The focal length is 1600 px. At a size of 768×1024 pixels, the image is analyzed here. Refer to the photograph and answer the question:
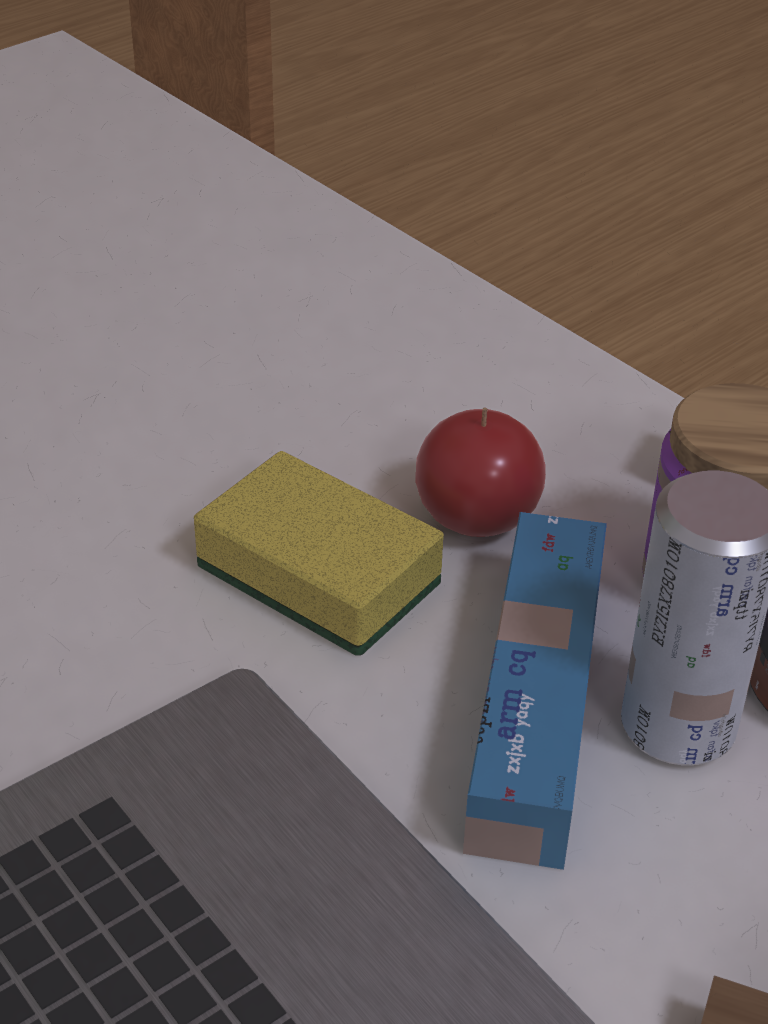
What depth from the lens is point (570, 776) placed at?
0.660m

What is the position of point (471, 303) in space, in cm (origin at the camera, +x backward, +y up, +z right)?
(-100.2, 13.1, 5.5)

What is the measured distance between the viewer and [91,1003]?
0.608 meters

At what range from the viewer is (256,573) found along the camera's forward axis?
30.76 inches

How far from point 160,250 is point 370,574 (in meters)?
0.374

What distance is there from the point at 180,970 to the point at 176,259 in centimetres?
54.2

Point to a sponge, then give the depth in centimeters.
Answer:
[319, 551], 77.1 centimeters

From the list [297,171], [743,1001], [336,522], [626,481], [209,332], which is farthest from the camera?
[297,171]

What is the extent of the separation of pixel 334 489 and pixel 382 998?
27.9cm

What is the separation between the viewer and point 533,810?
0.651 m

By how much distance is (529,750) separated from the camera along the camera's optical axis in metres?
0.670

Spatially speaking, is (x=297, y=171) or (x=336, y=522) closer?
(x=336, y=522)

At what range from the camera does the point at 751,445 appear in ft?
2.399

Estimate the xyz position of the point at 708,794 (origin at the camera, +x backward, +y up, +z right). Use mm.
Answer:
(-706, -125, 143)

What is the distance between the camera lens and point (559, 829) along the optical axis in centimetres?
65.6

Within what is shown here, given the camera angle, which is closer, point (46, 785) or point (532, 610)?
point (46, 785)

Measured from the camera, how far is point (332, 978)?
618 millimetres

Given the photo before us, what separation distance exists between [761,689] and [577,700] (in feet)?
0.334
